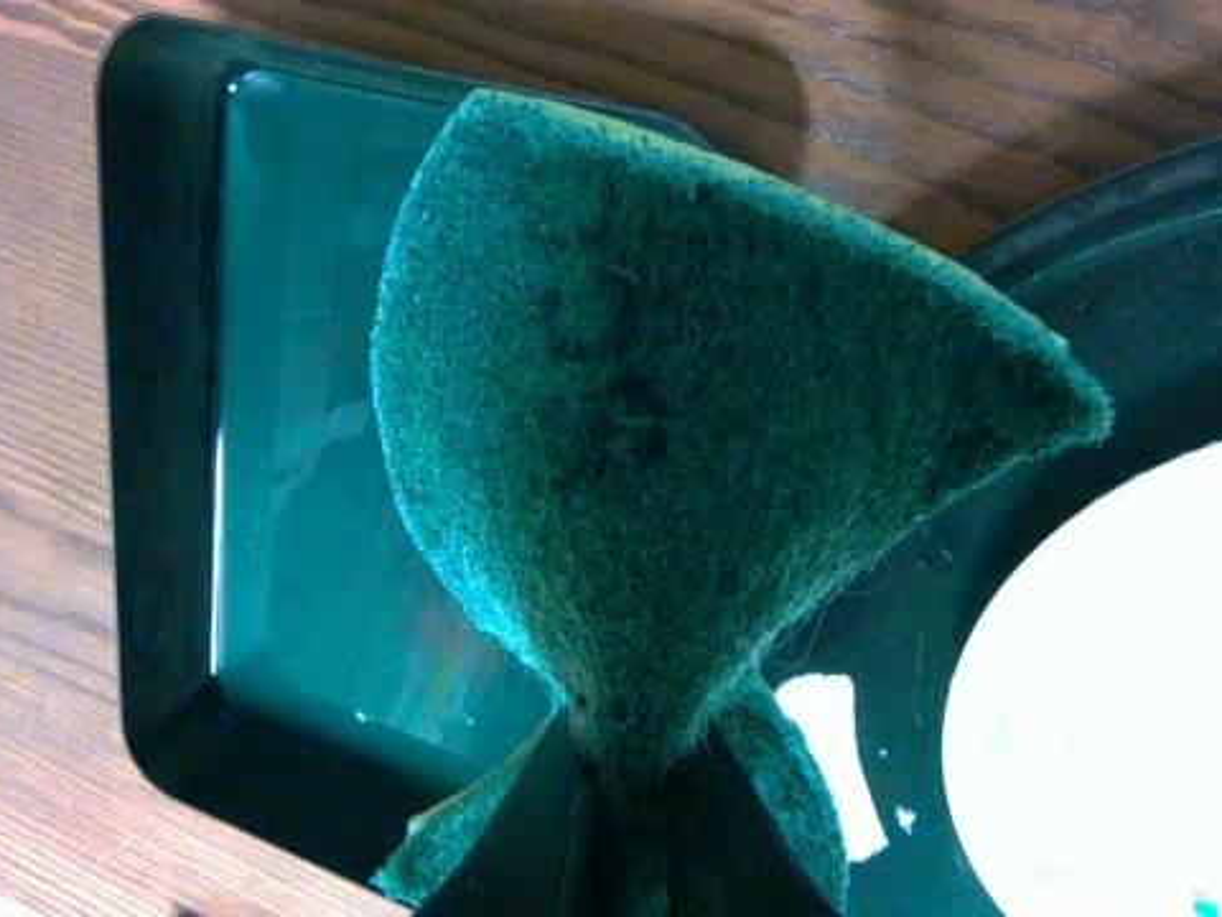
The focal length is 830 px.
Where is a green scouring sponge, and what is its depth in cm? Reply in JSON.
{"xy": [703, 383], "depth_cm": 7.9}
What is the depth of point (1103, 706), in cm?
23.1
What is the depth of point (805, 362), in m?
0.08
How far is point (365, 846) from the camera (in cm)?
30.4
